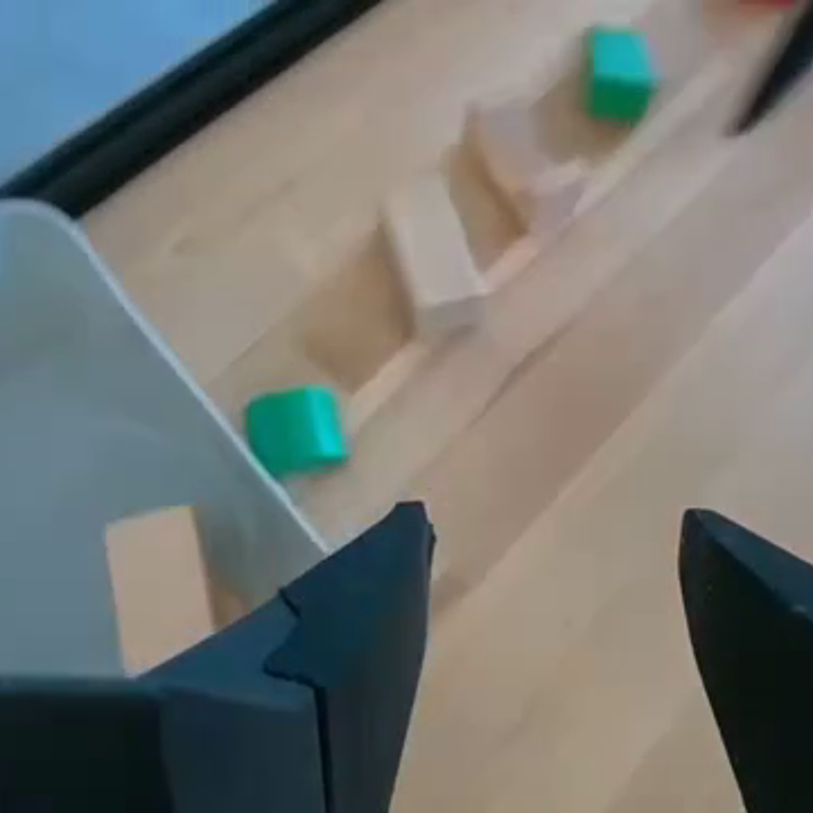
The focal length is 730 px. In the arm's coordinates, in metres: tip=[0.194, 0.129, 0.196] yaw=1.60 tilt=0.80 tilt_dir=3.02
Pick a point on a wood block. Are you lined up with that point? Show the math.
Wood block: pixel (443, 281)
Going straight down, the gripper lands at: (444, 678)
Gap right in the picture ≈ -0.008 m
Gap up in the picture ≈ 0.154 m
Picture right, in the arm's axes = (cos(yaw), sin(yaw)) = (cos(1.60), sin(1.60)) = (-0.029, 1.000)
Picture up, in the arm's axes = (-sin(yaw), cos(yaw)) = (-1.000, -0.029)
Move = gap right * picture right + gap up * picture up = -0.008 * (-0.029, 1.000) + 0.154 * (-1.000, -0.029) = (-0.154, -0.012) m
Target = tip + move = (0.194, 0.129) + (-0.154, -0.012) = (0.040, 0.117) m
Length of the move = sqrt((-0.154)^2 + (-0.012)^2) = 0.154 m
Lined up (within 0.02 m)? 0.154 >= 0.02, so no
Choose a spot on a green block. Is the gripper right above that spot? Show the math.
Green block: pixel (296, 439)
Going straight down, the gripper lands at: (444, 678)
Gap right in the picture ≈ -0.063 m
Gap up in the picture ≈ 0.087 m
Picture right, in the arm's axes = (cos(yaw), sin(yaw)) = (cos(1.60), sin(1.60)) = (-0.029, 1.000)
Picture up, in the arm's axes = (-sin(yaw), cos(yaw)) = (-1.000, -0.029)
Move = gap right * picture right + gap up * picture up = -0.063 * (-0.029, 1.000) + 0.087 * (-1.000, -0.029) = (-0.085, -0.066) m
Target = tip + move = (0.194, 0.129) + (-0.085, -0.066) = (0.109, 0.063) m
Length of the move = sqrt((-0.085)^2 + (-0.066)^2) = 0.108 m
Lined up (within 0.02 m)? 0.108 >= 0.02, so no
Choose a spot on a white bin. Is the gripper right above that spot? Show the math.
White bin: pixel (16, 425)
Going straight down, the gripper lands at: (444, 678)
Gap right in the picture ≈ -0.175 m
Gap up in the picture ≈ 0.091 m
Picture right, in the arm's axes = (cos(yaw), sin(yaw)) = (cos(1.60), sin(1.60)) = (-0.029, 1.000)
Picture up, in the arm's axes = (-sin(yaw), cos(yaw)) = (-1.000, -0.029)
Move = gap right * picture right + gap up * picture up = -0.175 * (-0.029, 1.000) + 0.091 * (-1.000, -0.029) = (-0.086, -0.178) m
Target = tip + move = (0.194, 0.129) + (-0.086, -0.178) = (0.108, -0.049) m
Length of the move = sqrt((-0.086)^2 + (-0.178)^2) = 0.198 m
Lined up (within 0.02 m)? 0.198 >= 0.02, so no
